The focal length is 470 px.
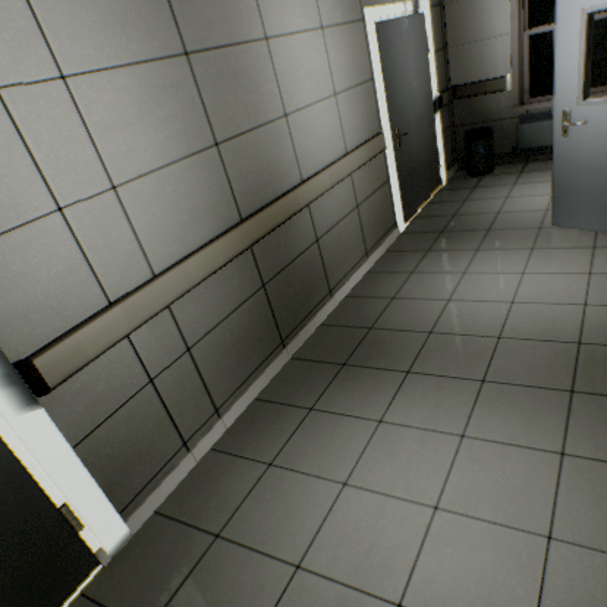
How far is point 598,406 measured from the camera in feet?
8.00

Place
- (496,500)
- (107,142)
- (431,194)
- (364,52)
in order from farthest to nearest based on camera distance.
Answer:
1. (431,194)
2. (364,52)
3. (107,142)
4. (496,500)

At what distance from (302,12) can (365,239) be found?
1965 mm

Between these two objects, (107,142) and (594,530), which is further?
(107,142)

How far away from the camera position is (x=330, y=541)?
2.15m

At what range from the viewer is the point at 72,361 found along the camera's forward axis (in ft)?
7.22

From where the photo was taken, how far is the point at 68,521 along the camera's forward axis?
7.28 feet

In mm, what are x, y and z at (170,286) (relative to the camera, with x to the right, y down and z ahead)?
(-724, -81, 2662)

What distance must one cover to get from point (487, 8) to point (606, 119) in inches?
128

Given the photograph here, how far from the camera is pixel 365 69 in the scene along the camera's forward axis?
4.62 m

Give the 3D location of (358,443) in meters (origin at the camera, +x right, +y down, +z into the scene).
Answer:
(0.33, 0.83, 2.67)

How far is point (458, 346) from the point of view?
3255 mm

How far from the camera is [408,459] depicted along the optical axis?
2.47 metres

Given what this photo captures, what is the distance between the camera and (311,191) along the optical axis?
3.81 metres

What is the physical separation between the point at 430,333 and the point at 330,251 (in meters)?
1.21

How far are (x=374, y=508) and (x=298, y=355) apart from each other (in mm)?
1617

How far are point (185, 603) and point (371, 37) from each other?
480 cm

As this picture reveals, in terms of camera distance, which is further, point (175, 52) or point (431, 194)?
point (431, 194)

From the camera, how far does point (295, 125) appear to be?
3.69m

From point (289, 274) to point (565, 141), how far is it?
8.95 ft

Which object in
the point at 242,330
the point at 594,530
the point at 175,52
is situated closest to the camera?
the point at 594,530

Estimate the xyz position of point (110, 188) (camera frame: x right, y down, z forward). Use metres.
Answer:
(-0.93, -0.55, 2.41)

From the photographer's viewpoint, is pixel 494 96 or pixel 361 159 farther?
pixel 494 96
